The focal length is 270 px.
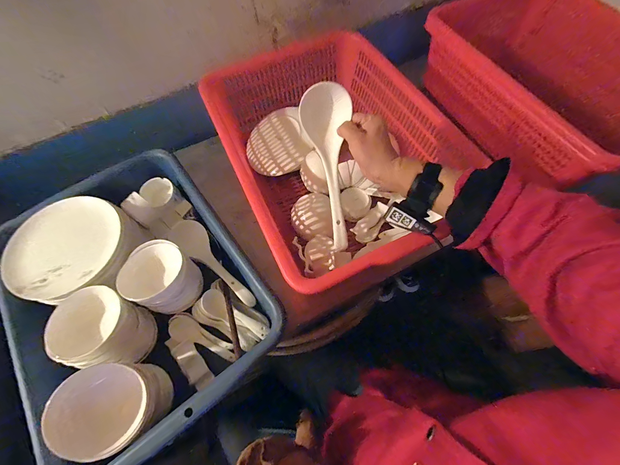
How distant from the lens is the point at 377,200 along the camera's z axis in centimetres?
66.4

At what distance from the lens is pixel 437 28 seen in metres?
0.691

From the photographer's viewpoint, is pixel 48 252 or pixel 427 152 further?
pixel 427 152

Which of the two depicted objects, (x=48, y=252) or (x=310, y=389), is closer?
(x=48, y=252)

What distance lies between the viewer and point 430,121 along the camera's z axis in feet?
1.918

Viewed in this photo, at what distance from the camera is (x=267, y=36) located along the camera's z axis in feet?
2.258

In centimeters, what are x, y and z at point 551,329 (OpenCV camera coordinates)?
(24.7, 9.9, 27.8)

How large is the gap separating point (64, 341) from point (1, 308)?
0.515 feet

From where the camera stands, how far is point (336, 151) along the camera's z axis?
16.36 inches

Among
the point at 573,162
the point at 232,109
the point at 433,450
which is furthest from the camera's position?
the point at 232,109

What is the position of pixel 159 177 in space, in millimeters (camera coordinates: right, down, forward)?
(-339, -123, 613)

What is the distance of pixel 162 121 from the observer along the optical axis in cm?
71.2

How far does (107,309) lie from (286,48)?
745mm

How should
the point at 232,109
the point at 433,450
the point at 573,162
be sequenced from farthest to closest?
the point at 232,109
the point at 573,162
the point at 433,450

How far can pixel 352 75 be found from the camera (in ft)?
2.465

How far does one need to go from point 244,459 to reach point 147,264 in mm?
354

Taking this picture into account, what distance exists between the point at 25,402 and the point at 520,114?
1037 mm

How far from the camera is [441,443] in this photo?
0.215 m

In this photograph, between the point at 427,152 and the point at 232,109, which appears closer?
the point at 427,152

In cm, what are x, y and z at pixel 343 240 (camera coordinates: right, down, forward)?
(5.3, 1.2, 43.4)

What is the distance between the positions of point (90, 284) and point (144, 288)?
0.269 feet

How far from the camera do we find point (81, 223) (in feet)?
1.705

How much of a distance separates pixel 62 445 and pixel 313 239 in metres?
0.489
